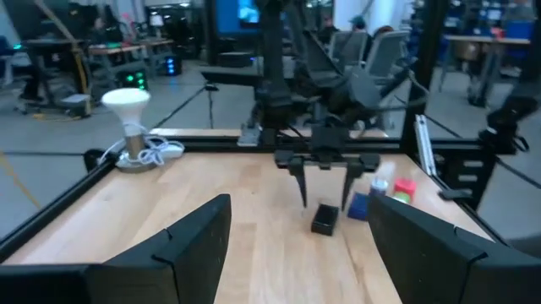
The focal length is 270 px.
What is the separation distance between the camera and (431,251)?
0.070 metres

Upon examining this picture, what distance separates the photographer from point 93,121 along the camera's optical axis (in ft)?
11.608

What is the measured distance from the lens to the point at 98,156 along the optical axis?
2.086 ft

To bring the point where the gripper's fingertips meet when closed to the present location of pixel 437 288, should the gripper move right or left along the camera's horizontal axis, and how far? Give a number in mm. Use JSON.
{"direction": "right", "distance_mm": 31}

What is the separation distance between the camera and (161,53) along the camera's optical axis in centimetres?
516.5

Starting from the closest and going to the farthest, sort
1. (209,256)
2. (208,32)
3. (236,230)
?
(209,256)
(236,230)
(208,32)

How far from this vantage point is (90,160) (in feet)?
2.091

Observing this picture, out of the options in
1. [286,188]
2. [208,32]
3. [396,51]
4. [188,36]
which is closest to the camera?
[286,188]

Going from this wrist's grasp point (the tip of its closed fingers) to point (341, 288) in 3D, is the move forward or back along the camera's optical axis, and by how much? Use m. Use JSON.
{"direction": "forward", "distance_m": 0.234}

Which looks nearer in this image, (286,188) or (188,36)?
(286,188)

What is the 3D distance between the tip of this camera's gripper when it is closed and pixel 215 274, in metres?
0.041

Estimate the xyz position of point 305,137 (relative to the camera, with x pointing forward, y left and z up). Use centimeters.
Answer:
(73.2, -8.8, 4.7)

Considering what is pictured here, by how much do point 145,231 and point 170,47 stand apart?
5.502 metres

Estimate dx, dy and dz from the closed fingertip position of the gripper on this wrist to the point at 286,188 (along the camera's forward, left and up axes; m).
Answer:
(0.446, -0.017, -0.049)

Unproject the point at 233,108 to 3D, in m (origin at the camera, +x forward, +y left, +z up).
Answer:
(3.646, 0.518, 0.618)

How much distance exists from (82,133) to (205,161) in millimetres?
3215

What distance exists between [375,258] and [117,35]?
5.173 m

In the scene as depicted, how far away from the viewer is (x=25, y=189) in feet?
6.823

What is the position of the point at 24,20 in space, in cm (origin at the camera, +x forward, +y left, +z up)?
(340.4, 310.1, 168.2)

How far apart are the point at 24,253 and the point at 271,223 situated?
36.6cm

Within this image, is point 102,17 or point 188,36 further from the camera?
point 188,36

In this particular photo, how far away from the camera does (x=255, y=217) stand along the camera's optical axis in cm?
47.3

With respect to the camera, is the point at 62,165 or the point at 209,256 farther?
the point at 62,165

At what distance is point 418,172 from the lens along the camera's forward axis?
61.5 centimetres

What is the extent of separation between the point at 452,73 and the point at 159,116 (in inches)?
201.02

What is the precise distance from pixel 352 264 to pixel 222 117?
120.79 inches

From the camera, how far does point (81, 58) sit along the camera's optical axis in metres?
3.796
